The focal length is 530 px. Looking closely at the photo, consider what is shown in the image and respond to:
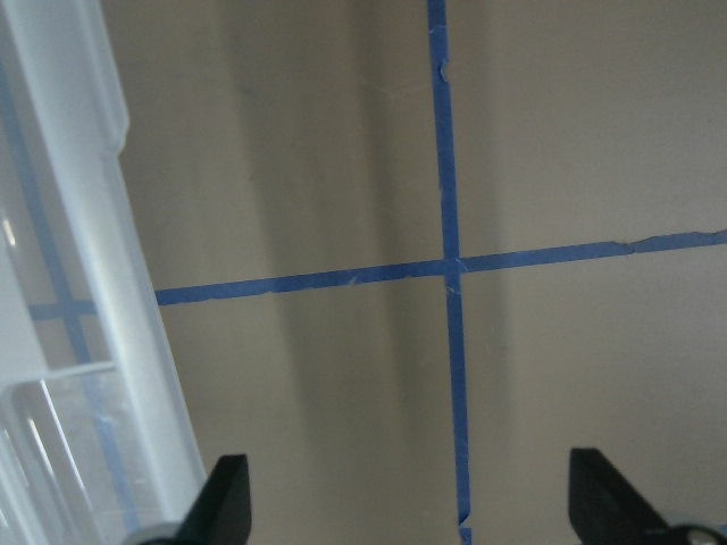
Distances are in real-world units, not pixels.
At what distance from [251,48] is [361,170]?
0.291 feet

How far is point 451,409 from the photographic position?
361 mm

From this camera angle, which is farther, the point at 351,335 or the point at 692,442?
the point at 692,442

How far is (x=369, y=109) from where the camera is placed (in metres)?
0.298

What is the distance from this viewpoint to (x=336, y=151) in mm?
304

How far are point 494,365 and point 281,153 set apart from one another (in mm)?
193

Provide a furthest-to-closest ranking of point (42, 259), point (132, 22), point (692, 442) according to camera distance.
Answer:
1. point (692, 442)
2. point (42, 259)
3. point (132, 22)

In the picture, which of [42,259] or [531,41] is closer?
[531,41]

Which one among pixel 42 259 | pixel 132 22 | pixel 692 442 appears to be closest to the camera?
pixel 132 22

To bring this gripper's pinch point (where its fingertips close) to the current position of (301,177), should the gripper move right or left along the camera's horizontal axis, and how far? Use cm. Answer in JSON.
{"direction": "left", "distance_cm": 4.9}

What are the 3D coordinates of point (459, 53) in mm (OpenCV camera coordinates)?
(52, -121, 291)

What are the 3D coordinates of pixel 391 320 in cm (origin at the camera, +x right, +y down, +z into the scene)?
(1.6, 3.1, 33.8)

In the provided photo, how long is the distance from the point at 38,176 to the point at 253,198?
0.121m

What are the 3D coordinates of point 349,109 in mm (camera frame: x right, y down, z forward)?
(-9, -92, 297)

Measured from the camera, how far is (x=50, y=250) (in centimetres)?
31.2

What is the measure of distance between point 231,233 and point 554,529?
1.062ft

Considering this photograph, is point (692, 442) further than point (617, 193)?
Yes

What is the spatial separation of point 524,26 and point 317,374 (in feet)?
0.790

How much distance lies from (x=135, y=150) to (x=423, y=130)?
0.163 m

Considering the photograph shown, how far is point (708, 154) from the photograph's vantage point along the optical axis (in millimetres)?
316

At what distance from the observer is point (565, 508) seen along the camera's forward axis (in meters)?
0.393

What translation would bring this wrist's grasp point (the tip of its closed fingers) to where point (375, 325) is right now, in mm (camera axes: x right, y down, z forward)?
(-6, -24, 179)

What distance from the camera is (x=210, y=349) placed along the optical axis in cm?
33.8

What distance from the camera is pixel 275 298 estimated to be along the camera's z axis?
0.329 m

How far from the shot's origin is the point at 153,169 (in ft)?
0.989

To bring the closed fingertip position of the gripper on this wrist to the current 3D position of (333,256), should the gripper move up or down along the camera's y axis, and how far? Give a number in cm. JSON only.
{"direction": "up", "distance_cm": 6.8}

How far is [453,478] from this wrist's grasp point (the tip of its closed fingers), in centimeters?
24.3
